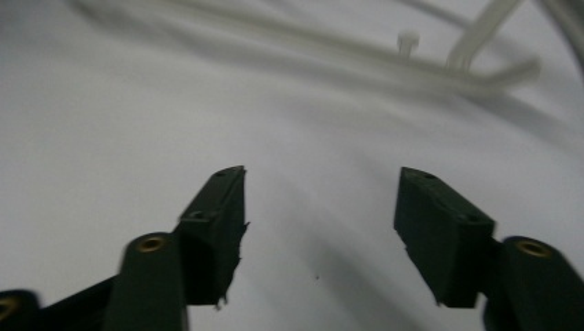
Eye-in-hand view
- the point at <55, 54>/the point at <91, 188> farther from lens: point at <55, 54>
- camera range to the point at <88, 130> (centimetres): 19
- distant one of the point at <208, 116>, the point at <139, 233>: point at <208, 116>
- measured depth of the point at <471, 137> (centimetres): 16
- distance the point at <139, 233> to the point at <208, 116> (centimetres): 8
